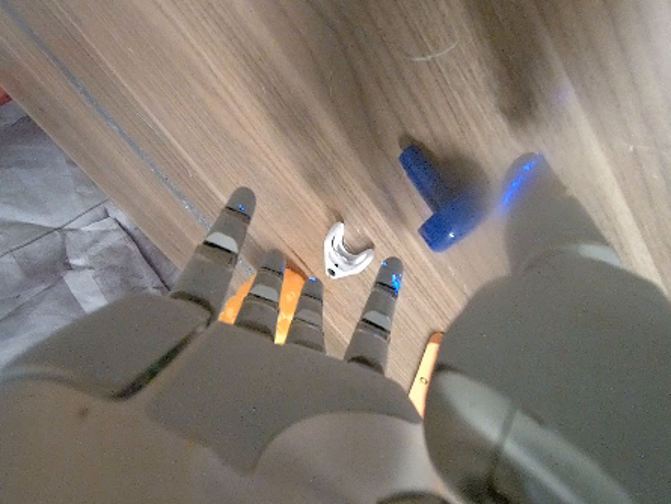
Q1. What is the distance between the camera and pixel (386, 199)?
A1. The camera is 208 mm from pixel (386, 199).

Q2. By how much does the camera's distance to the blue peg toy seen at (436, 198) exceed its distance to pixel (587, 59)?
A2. Roughly 50 mm.

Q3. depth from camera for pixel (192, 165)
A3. The camera is 325 mm from pixel (192, 165).

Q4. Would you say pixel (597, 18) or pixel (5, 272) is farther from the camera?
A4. Pixel (5, 272) is more distant.

